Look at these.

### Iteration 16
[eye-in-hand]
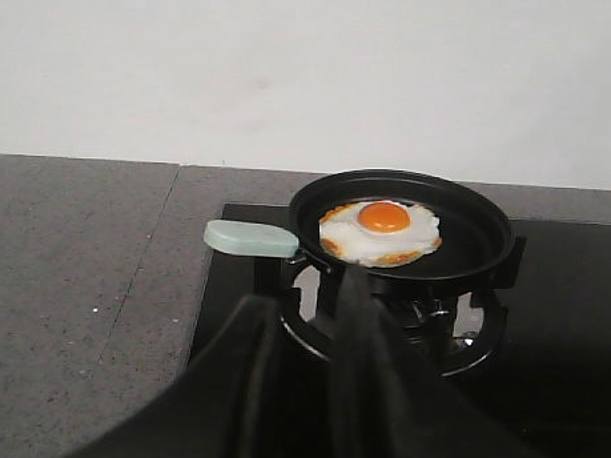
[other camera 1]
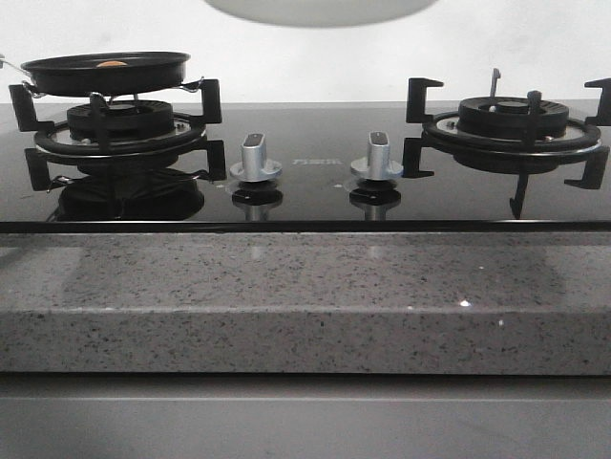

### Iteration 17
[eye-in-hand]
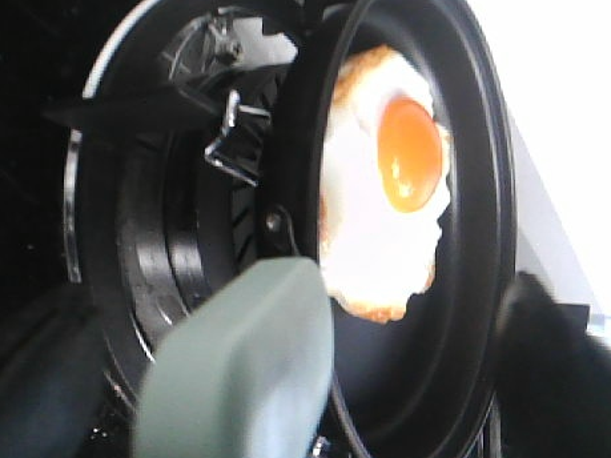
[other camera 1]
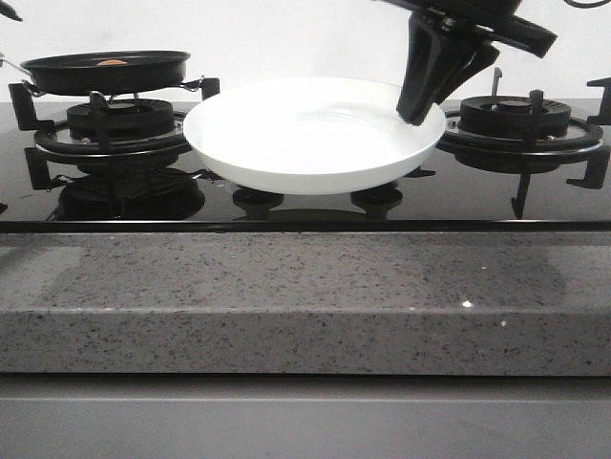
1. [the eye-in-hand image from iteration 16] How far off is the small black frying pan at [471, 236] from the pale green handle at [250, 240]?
About 19.8 centimeters.
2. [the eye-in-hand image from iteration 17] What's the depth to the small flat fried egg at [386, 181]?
About 22.1 centimeters.
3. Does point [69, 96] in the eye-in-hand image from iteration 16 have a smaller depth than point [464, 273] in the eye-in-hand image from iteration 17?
No.
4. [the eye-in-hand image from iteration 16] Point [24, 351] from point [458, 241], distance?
About 32.4 centimeters.
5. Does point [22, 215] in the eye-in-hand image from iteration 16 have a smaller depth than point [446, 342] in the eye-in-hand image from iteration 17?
No.
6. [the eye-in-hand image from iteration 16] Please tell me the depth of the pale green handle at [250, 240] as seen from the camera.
About 39.4 centimeters.
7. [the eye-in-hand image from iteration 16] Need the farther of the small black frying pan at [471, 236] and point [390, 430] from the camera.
The small black frying pan at [471, 236].
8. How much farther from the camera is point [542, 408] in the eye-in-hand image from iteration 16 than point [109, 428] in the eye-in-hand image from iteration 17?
23.5 centimeters.
